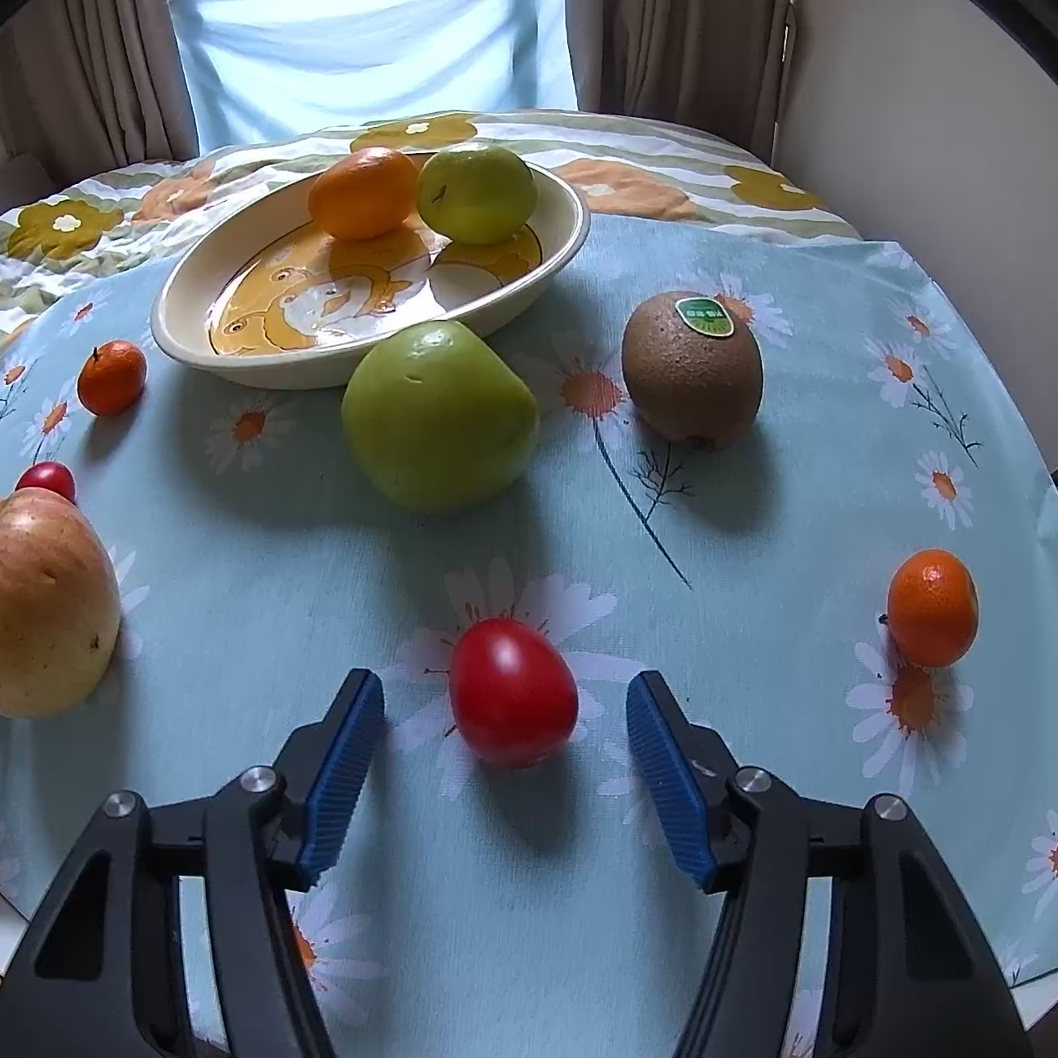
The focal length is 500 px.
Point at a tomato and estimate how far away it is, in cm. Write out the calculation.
Location: (510, 684)
Edges: (467, 631), (549, 753)
Span in the image = √((549 − 467)² + (753 − 631)²) = 147 px
True span ≈ 3.2 cm
Depth = focal length × true span ÷ span in the image = 500 × 3.2 ÷ 147 = 10.9 cm
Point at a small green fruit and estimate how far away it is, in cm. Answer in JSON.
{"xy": [439, 420], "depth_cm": 11.2}
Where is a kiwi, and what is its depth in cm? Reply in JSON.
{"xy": [696, 387], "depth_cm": 13.5}
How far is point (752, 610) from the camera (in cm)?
13.4
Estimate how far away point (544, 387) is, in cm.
17.3
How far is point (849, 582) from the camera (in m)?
0.14
